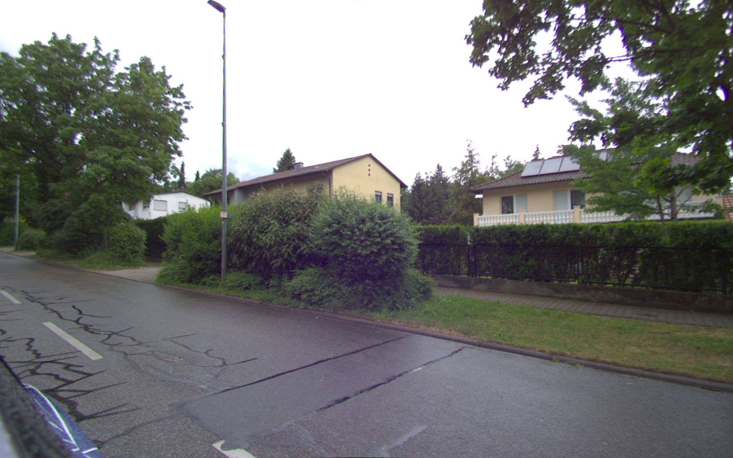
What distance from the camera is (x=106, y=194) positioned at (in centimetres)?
2088

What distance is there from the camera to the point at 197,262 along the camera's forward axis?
12.2m

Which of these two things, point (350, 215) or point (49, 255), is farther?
point (49, 255)

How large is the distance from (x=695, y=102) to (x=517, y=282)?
590cm

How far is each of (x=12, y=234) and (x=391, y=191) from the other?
134 ft

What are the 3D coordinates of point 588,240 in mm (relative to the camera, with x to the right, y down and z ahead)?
(5630, 299, 9436)

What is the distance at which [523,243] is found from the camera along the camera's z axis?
33.6ft

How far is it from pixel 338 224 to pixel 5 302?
318 inches

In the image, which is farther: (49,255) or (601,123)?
(49,255)

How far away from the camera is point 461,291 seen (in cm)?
1096

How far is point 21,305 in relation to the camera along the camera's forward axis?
28.0 feet

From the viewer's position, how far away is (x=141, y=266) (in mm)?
20627

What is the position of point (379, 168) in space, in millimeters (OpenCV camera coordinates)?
(1882, -5721, 37779)

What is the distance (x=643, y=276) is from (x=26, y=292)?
1609 centimetres

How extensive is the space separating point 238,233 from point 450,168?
96.6 feet

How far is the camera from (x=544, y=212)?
2287 centimetres

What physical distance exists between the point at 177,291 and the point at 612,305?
12.0 m

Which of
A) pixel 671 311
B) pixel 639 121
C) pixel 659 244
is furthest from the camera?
pixel 659 244

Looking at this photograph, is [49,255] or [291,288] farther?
[49,255]

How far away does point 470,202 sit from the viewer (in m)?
35.8

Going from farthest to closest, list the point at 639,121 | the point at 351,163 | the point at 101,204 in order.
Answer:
the point at 351,163
the point at 101,204
the point at 639,121

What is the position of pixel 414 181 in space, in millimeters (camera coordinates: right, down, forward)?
(8843, -7381, 62355)

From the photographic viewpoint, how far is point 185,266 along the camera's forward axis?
40.2 ft
